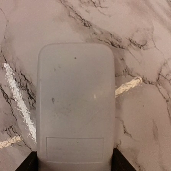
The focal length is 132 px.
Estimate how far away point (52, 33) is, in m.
0.109
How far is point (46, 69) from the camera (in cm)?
8.5
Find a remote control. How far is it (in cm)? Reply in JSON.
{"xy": [75, 110], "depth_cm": 8.1}
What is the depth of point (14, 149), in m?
0.100
